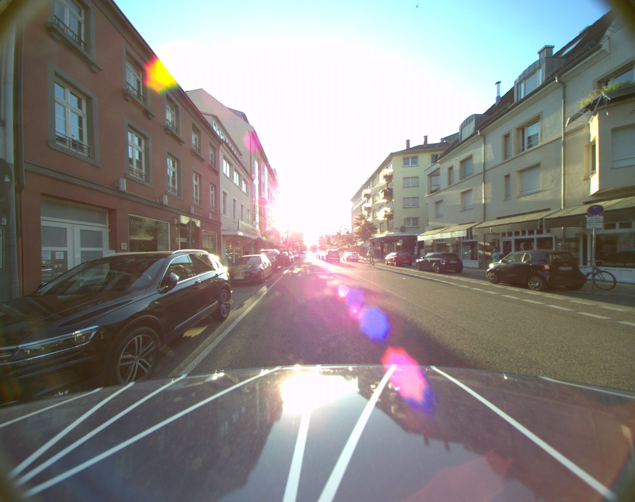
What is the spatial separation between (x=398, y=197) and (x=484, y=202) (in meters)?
17.7

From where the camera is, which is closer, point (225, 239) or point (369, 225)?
point (225, 239)

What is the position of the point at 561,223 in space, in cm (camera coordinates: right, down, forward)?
(1153, -143, 1061)

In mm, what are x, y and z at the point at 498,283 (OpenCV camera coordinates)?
(8172, 1382, 10108)

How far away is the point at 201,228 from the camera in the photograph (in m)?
13.8

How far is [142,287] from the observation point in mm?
4222

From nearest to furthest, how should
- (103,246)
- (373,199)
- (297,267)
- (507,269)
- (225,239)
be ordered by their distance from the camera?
(103,246), (507,269), (225,239), (297,267), (373,199)

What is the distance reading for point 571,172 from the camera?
11279 millimetres

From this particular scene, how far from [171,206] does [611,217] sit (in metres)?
18.8

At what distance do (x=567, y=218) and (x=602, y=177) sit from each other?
6.29 ft

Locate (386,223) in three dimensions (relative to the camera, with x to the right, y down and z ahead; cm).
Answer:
(1156, -503, 3787)

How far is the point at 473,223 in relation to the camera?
1806cm

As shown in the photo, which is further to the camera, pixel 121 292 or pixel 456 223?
pixel 456 223

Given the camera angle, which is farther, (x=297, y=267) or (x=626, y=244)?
(x=297, y=267)

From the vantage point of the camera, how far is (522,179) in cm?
1408

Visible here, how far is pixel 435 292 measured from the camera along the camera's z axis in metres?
8.44

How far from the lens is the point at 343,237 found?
2230 inches

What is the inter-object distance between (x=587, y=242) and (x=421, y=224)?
23072 mm

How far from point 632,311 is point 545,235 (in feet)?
27.5

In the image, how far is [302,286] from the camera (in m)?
10.5

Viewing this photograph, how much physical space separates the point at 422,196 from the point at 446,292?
28727mm

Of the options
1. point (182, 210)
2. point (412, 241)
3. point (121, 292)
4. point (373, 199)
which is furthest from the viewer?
point (373, 199)

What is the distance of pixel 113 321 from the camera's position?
2.47 meters
